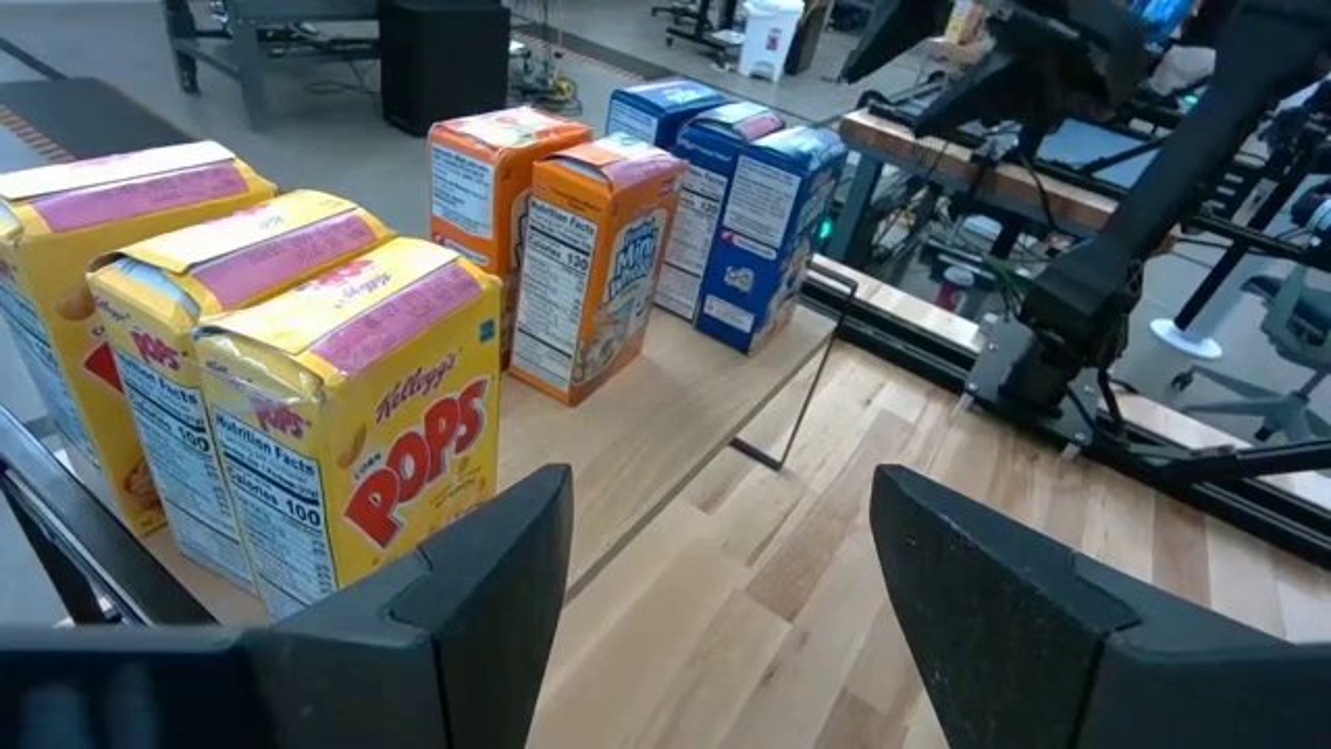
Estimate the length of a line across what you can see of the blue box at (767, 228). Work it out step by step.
Real size ≈ 13.4 cm
Opposite edges: (728, 343), (803, 127)
Apparent size = √((803 - 728)² + (343 - 127)²) = 229 px
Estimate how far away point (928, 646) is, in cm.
8.8
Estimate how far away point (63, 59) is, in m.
3.174
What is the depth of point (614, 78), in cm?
464.4
